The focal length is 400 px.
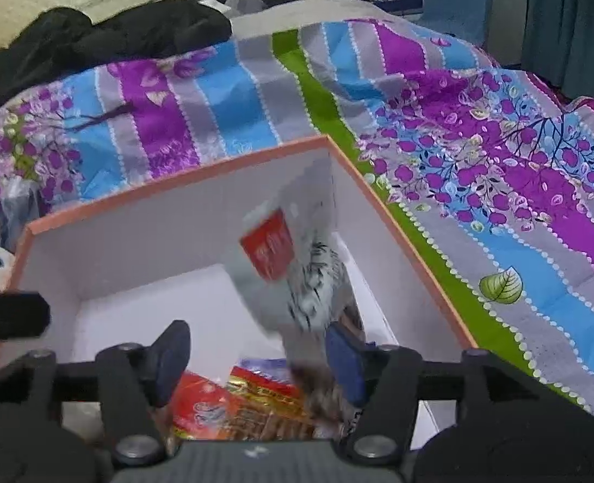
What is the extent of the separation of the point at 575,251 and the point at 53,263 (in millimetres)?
547

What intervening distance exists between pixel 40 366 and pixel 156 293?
1.131ft

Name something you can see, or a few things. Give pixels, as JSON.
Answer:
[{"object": "grey-and-white packet", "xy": [306, 273]}]

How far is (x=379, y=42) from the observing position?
624mm

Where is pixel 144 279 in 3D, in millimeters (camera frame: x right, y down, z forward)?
(-162, 41, 409)

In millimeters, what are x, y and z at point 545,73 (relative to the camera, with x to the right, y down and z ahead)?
(1386, -896, 1766)

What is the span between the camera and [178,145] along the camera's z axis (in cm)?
58.0

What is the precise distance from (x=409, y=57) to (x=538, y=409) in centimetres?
67.1

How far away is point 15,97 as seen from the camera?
2.105 feet

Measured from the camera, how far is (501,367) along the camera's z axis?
0.081m

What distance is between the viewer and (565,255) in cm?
35.7

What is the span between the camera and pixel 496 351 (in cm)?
30.2

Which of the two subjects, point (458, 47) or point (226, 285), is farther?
point (458, 47)

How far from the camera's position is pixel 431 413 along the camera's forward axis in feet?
0.815

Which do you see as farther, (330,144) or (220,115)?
(220,115)

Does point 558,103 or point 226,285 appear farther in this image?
point 558,103

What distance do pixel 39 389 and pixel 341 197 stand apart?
1.101 ft

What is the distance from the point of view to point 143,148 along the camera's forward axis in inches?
22.10
